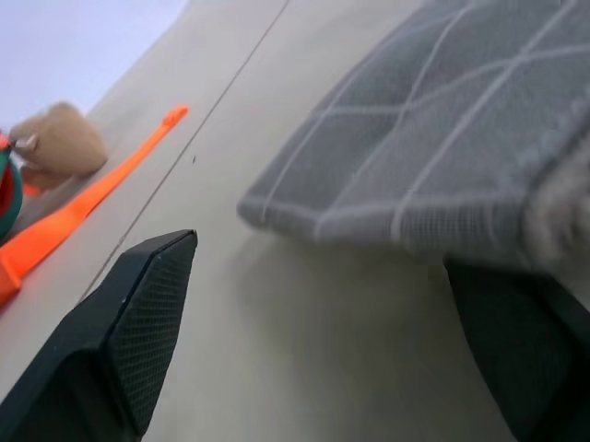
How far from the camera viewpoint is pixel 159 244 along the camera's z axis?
8.1 centimetres

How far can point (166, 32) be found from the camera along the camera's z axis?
0.604m

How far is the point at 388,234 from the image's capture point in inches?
2.80

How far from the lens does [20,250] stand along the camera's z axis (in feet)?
0.822

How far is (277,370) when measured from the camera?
4.12 inches

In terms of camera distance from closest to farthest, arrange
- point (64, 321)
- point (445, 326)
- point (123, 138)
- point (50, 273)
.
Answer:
point (64, 321) < point (445, 326) < point (50, 273) < point (123, 138)

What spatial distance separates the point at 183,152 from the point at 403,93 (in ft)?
0.621

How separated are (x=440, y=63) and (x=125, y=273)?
88 millimetres

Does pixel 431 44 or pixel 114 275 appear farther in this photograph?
pixel 431 44

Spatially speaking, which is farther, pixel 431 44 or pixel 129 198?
pixel 129 198

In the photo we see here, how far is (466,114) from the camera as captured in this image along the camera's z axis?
7.3cm

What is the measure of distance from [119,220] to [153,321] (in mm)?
189

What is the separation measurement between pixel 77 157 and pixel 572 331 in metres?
0.357

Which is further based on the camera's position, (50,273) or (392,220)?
(50,273)

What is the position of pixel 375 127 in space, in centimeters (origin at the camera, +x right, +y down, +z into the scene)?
(2.2, -2.6, 9.7)

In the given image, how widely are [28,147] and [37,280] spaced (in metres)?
0.123

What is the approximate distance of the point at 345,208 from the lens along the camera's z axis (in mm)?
85

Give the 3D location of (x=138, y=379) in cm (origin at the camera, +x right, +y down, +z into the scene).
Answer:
(-2.8, 2.8, 6.5)

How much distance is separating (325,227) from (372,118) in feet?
0.115

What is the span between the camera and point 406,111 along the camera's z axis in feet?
0.300

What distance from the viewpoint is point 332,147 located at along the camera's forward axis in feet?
0.343

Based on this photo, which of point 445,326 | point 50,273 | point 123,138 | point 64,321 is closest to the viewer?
point 64,321

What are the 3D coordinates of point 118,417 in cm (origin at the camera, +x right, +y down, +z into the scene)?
(-3.0, 3.4, 6.2)
